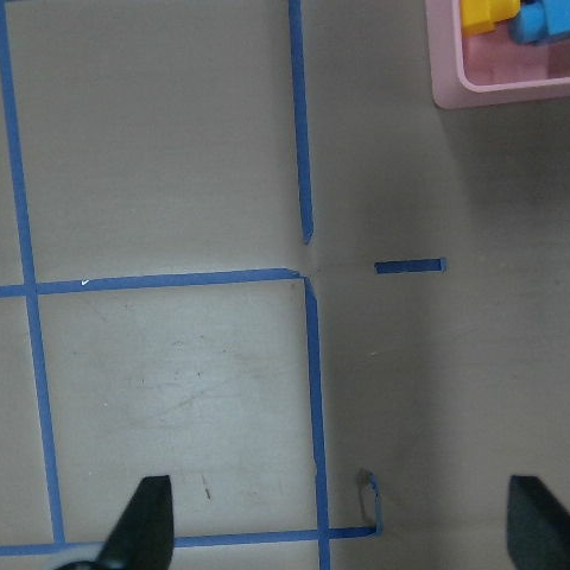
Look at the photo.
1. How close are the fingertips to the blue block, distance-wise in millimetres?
404
